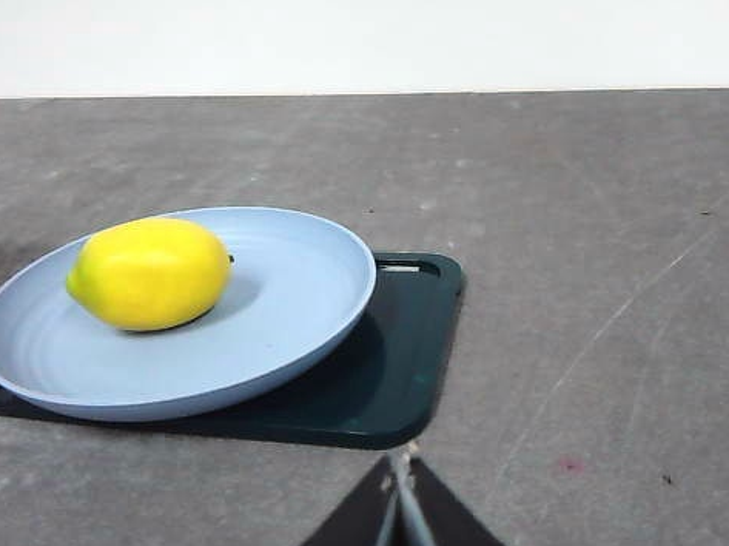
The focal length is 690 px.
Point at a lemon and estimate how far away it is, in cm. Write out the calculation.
Position in the image: (156, 272)
Edges: (148, 218), (148, 329)
Apparent span = 329 - 218 = 111 px
Physical span ≈ 5.6 cm
Depth = focal length · physical span / apparent span = 690 · 5.6 / 111 = 34.8 cm
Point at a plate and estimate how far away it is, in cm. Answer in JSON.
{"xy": [302, 279], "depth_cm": 39.4}
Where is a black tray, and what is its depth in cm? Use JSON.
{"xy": [367, 397], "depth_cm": 31.7}
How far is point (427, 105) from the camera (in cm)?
68.7
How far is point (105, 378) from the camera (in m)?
0.333
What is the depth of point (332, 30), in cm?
70.5
